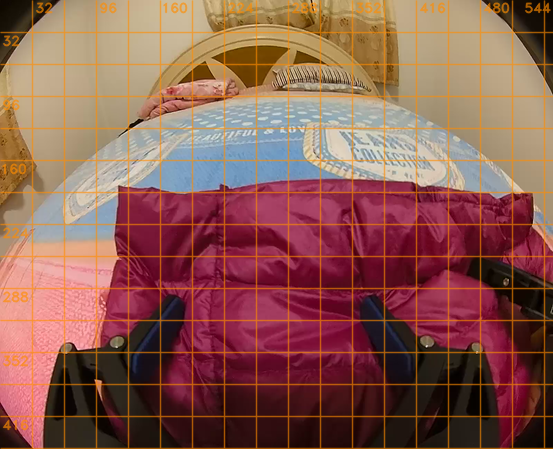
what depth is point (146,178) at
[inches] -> about 12.3 inches
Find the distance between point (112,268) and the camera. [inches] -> about 6.9 inches
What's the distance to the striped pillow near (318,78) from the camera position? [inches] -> about 40.1 inches
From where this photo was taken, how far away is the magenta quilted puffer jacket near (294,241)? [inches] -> about 4.4 inches
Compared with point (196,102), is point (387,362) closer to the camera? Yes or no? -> yes
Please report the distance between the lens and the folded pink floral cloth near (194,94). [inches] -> about 35.3 inches
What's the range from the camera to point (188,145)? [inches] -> about 16.0 inches
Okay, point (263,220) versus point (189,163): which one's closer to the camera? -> point (263,220)
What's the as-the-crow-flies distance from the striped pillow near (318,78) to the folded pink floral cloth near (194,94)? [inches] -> about 29.5 inches
